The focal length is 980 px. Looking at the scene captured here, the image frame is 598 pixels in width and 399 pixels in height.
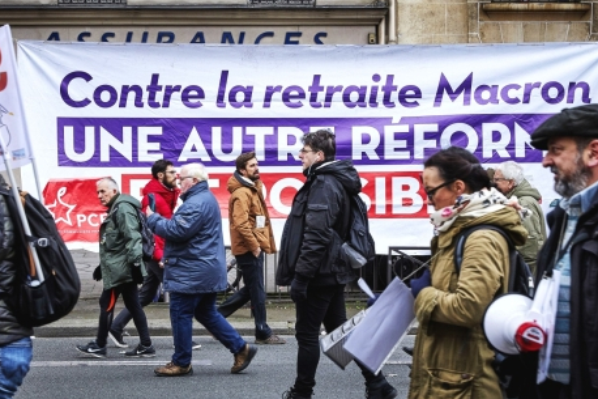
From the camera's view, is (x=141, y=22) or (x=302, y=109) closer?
(x=302, y=109)

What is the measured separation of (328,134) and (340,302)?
117cm

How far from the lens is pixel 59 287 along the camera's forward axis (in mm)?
3992

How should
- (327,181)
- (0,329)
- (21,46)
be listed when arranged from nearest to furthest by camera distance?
(0,329)
(327,181)
(21,46)

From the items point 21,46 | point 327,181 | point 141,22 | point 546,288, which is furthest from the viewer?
point 141,22

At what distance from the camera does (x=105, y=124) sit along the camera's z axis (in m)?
12.0

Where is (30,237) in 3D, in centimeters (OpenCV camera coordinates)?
(-108, 15, 394)

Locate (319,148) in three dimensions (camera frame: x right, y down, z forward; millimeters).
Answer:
(135, -341, 6605)

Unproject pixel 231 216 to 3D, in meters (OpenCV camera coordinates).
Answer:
(-0.67, 0.17, 9.72)

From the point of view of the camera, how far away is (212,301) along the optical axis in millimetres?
8116

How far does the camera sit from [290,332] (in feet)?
35.7

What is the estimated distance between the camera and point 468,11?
60.6ft

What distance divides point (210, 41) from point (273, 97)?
6.48 m

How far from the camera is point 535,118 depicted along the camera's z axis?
40.5 ft

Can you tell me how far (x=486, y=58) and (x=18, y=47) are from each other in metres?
5.73

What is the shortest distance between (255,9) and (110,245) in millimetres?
9987

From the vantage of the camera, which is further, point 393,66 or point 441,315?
point 393,66

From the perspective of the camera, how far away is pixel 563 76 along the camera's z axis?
1230 centimetres

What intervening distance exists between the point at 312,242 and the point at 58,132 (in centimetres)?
635

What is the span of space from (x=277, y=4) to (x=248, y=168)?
31.0ft

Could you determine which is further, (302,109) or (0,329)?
(302,109)

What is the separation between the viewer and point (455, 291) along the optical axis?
3.94m

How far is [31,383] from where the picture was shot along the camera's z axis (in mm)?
7925
